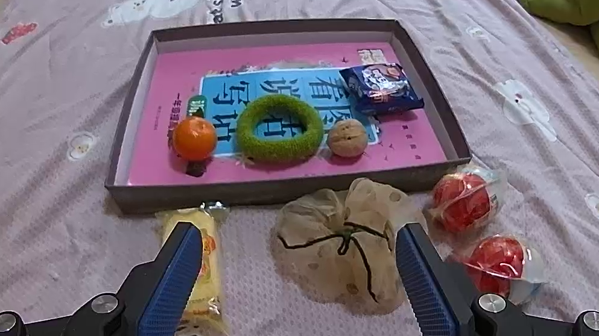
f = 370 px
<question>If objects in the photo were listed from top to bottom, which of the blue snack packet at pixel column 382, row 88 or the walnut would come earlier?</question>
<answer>the blue snack packet</answer>
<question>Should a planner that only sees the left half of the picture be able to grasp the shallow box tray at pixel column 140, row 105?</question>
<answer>yes</answer>
